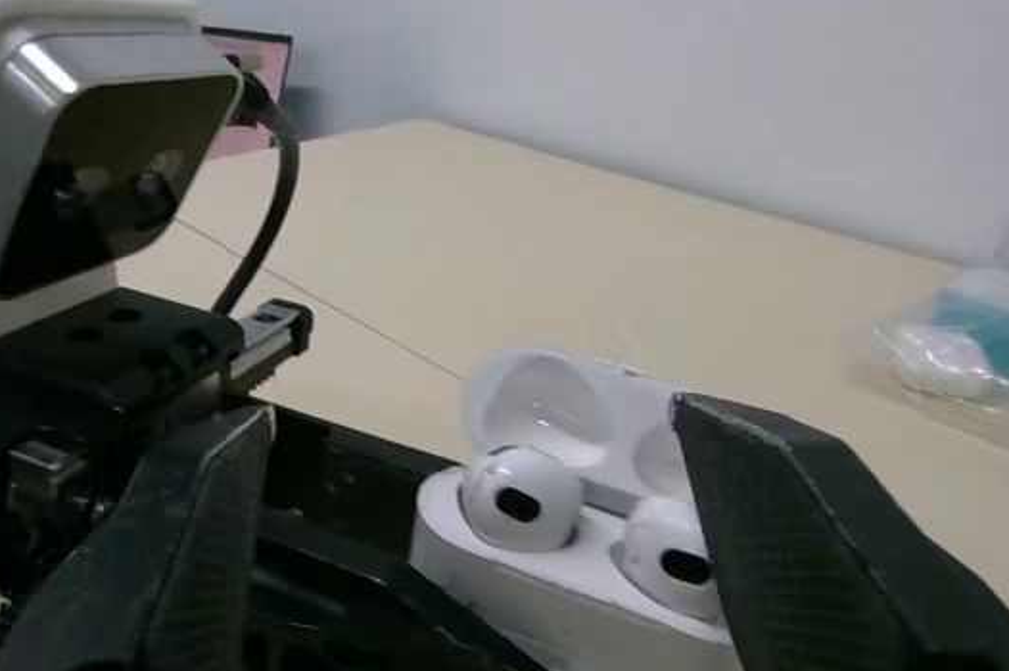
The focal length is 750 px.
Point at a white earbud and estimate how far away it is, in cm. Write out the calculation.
Location: (664, 555)
Edge pixels: (649, 499), (673, 610)
Span in pixels = √((673 - 649)² + (610 - 499)²) = 114 px
Physical span ≈ 1.5 cm
Depth = focal length × physical span / span in pixels = 750 × 1.5 / 114 = 9.9 cm
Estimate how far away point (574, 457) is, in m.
0.118
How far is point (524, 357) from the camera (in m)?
0.123
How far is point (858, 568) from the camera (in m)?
0.063
